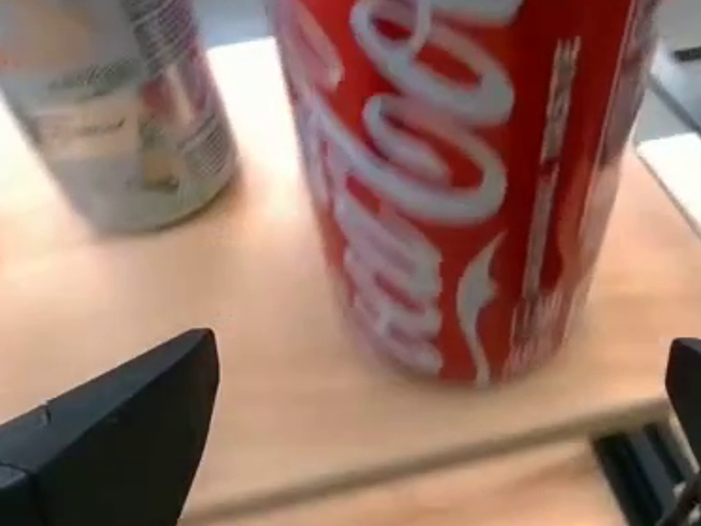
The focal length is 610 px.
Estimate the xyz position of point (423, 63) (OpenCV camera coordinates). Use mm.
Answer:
(9, -26, 78)

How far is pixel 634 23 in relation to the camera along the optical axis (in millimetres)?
79

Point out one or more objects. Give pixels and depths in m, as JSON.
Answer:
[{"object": "shelf", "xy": [274, 415], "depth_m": 0.150}, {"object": "red cola can", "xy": [473, 123], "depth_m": 0.083}]

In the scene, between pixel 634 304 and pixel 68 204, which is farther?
pixel 68 204

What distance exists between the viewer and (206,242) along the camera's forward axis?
0.622 ft

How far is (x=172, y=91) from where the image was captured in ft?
0.535

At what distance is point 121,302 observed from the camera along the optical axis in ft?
0.585

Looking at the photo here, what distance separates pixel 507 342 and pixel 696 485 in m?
0.158

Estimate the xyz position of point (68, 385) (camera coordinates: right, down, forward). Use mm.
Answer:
(-72, 31, 163)

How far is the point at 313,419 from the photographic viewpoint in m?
0.149

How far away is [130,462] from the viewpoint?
81 mm

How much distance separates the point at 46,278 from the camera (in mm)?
188

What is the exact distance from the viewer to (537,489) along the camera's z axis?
0.272 m

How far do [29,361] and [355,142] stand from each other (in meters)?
0.123

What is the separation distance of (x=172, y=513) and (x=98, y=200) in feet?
0.384

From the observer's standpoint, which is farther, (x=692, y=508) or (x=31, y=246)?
(x=692, y=508)

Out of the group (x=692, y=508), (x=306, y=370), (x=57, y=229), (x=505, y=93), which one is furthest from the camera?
(x=692, y=508)

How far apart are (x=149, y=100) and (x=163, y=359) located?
0.298ft
